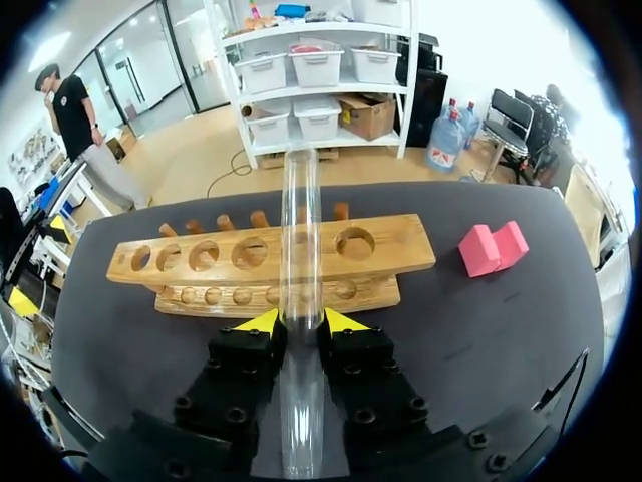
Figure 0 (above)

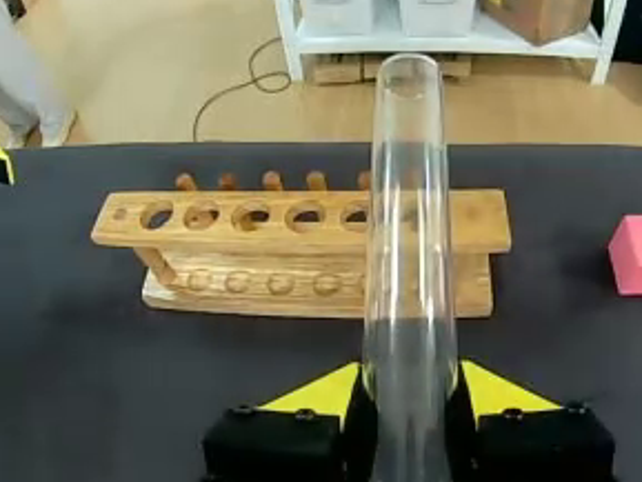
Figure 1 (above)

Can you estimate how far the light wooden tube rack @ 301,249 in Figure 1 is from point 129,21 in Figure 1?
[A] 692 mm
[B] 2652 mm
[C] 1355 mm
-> B
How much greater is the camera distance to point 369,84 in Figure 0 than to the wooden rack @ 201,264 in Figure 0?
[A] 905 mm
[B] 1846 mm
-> A
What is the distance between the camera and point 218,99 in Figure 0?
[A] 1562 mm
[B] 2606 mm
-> B
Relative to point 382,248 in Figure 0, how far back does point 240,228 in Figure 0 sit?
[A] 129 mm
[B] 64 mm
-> A
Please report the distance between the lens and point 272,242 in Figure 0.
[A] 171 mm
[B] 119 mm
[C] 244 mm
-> B
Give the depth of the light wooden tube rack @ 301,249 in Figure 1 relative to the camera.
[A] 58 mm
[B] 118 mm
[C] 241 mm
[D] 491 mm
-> C
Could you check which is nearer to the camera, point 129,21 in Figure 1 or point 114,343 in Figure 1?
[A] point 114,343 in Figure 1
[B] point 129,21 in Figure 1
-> A
